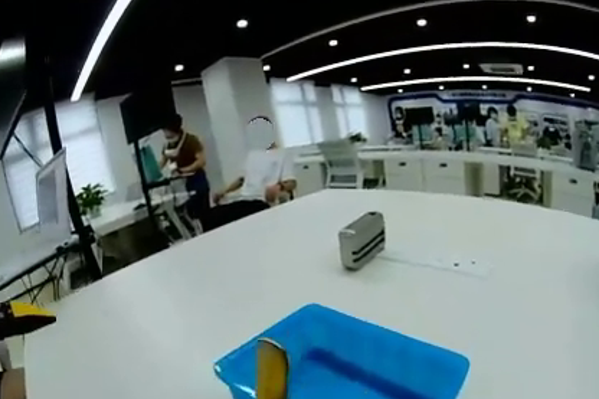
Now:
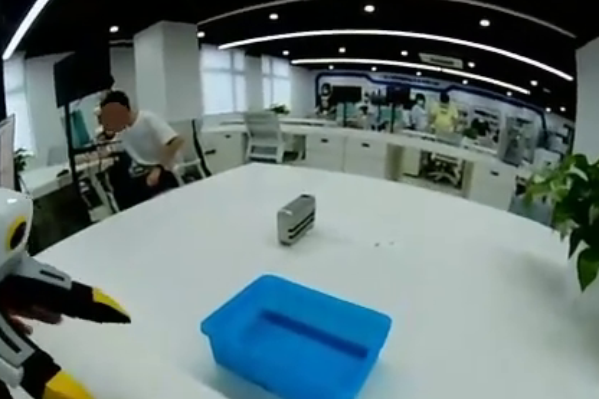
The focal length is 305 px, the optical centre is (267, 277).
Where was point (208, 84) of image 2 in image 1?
[282, 117]
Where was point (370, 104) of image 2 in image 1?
[444, 125]
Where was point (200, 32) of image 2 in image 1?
[266, 65]
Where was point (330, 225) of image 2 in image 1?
[401, 247]
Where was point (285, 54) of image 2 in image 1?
[354, 81]
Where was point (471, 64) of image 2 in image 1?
[530, 67]
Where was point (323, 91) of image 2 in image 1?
[396, 115]
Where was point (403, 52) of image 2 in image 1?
[465, 65]
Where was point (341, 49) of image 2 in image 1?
[407, 70]
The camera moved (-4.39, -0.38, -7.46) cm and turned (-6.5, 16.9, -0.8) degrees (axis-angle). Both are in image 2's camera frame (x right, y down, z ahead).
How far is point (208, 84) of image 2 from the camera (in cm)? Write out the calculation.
Match in image 1: (282, 117)
Lens distortion: too large to triangulate
Depth ~ 460.4 cm
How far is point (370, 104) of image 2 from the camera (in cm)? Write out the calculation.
Match in image 1: (444, 125)
Lens distortion: too large to triangulate
Depth ~ 486.6 cm
